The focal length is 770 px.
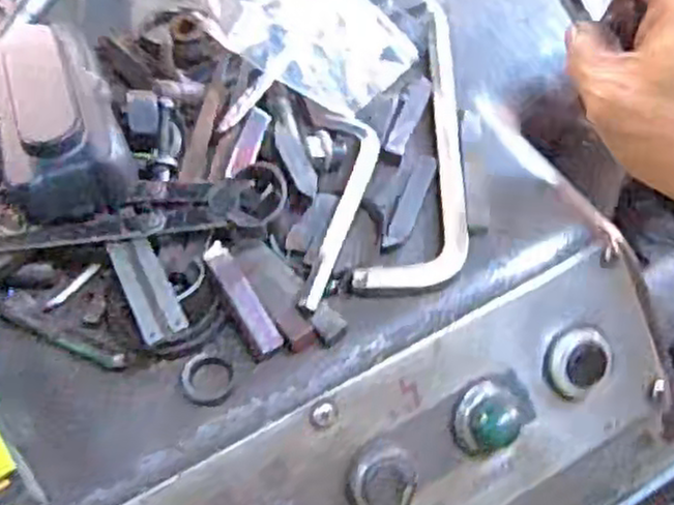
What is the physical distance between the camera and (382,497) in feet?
0.959

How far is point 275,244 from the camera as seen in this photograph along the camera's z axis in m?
0.328

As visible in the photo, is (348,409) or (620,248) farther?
(620,248)

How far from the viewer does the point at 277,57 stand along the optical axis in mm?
380

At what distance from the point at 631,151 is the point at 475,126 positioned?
81 millimetres

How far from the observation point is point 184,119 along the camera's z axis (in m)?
0.355

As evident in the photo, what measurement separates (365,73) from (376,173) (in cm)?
6.5

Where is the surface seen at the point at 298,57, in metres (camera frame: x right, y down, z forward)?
(-0.019, -0.096, 0.381)

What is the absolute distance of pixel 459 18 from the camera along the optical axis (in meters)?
0.427

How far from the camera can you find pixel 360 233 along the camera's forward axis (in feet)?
1.092

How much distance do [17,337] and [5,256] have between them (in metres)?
0.036

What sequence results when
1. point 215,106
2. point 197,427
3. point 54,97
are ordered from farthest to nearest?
point 215,106 > point 54,97 > point 197,427

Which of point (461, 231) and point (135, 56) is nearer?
point (461, 231)

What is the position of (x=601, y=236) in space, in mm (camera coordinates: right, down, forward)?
(117, -7, 337)

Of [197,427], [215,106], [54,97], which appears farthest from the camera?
[215,106]

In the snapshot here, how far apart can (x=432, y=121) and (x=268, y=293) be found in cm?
12.3

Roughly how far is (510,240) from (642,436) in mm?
113

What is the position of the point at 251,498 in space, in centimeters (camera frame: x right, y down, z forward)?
(-3.3, 9.3, 29.1)

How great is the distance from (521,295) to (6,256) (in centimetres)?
21.5

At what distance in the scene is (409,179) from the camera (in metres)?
0.347

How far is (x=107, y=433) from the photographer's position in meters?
0.287

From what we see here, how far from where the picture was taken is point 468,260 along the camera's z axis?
32.3 cm

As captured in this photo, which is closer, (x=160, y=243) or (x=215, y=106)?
(x=160, y=243)
